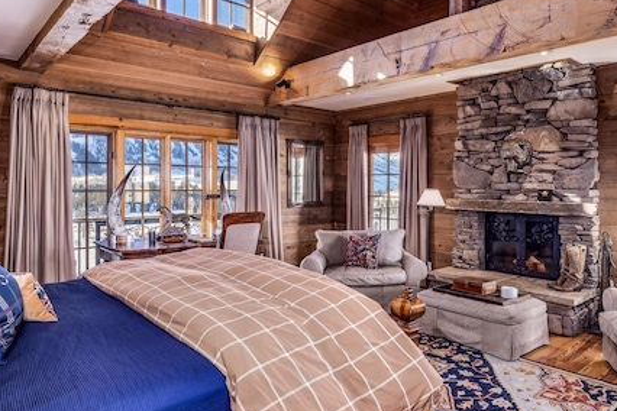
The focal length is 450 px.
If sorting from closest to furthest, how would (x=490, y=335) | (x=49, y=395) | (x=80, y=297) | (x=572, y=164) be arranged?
(x=49, y=395) → (x=80, y=297) → (x=490, y=335) → (x=572, y=164)

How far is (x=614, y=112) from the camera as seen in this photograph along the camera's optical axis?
4408 millimetres

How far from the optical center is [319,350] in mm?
1695

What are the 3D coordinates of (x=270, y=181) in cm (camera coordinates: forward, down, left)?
(608, -33, 52)

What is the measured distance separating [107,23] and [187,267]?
2.69 m

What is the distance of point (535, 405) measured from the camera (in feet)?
9.21

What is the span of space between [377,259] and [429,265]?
50.4 inches

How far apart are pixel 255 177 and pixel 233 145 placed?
0.51 metres

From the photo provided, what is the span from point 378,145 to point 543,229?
98.3 inches

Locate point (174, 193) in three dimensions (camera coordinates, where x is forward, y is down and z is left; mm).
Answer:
(5428, -157, 1614)

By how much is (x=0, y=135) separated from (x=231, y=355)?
4.00 metres

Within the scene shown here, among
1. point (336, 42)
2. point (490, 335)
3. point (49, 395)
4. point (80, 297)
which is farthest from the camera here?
point (336, 42)

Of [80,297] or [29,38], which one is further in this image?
[29,38]

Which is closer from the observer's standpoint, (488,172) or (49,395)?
(49,395)

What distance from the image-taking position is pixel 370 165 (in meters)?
6.62

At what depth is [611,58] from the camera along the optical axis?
4.17m

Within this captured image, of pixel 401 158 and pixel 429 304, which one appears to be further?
pixel 401 158

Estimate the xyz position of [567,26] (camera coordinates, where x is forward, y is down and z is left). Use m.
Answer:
(2.97, -1.19, -1.72)

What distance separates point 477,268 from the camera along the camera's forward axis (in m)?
5.17

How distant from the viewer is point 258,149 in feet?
19.5

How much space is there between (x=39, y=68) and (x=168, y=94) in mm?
1357

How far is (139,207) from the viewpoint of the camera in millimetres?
5140

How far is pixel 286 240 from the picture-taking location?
257 inches
